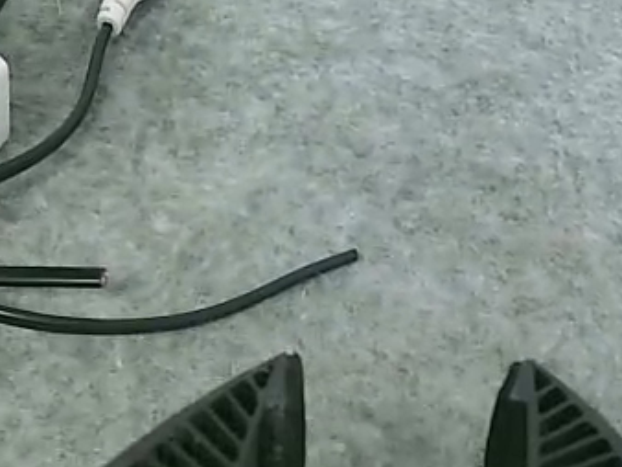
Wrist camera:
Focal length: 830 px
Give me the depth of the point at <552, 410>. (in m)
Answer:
Somewhere near 0.113 m.
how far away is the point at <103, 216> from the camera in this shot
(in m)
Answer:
I'd say 0.220 m.
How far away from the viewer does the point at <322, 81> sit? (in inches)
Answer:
10.2 in.
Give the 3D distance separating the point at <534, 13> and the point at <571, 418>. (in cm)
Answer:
Somewhere around 21.1 cm.
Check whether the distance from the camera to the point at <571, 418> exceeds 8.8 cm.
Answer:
Yes
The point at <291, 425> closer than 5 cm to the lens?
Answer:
No
